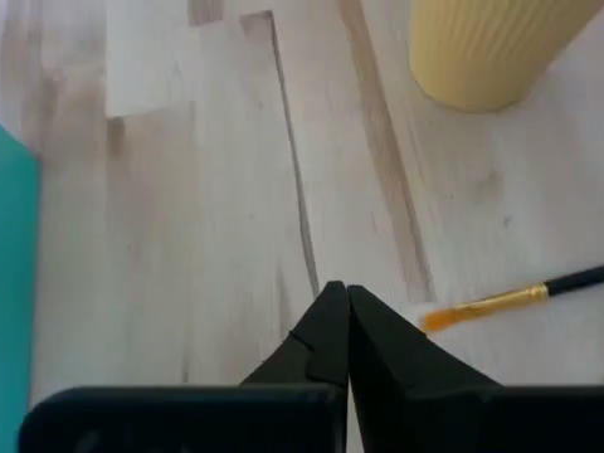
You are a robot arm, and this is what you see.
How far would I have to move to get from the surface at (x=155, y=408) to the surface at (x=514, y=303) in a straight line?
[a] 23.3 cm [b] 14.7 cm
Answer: [b] 14.7 cm
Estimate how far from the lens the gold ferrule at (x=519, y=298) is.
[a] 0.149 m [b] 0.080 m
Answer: [a] 0.149 m
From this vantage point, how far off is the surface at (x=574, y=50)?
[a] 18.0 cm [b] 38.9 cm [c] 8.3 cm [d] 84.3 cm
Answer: [a] 18.0 cm
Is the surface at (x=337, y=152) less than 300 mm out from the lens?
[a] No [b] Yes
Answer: [b] Yes
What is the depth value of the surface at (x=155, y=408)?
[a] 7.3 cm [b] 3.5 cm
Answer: [b] 3.5 cm
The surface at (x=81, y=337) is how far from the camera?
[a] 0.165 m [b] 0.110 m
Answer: [a] 0.165 m
